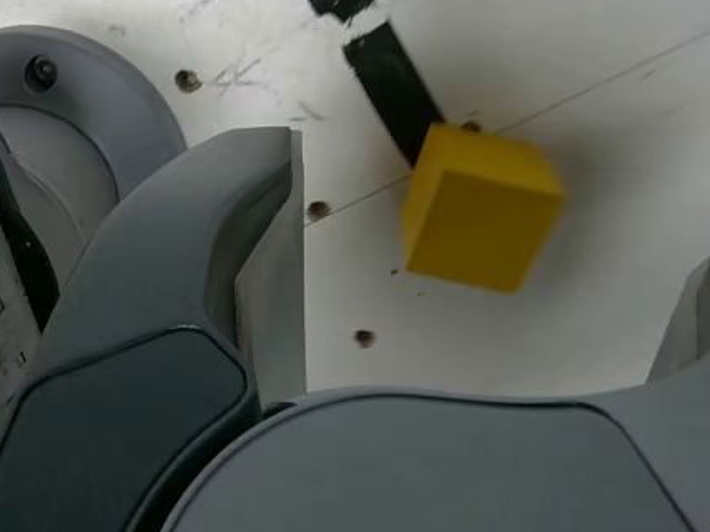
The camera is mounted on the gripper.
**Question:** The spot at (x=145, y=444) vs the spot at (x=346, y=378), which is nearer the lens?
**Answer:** spot at (x=145, y=444)

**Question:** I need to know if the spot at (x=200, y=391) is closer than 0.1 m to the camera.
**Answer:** Yep.

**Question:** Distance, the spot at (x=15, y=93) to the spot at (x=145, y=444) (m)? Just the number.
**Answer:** 0.199

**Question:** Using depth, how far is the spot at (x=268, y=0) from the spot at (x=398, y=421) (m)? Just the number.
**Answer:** 0.187

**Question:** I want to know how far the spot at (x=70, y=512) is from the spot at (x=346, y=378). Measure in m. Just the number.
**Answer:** 0.256

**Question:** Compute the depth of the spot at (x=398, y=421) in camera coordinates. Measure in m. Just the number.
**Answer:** 0.065

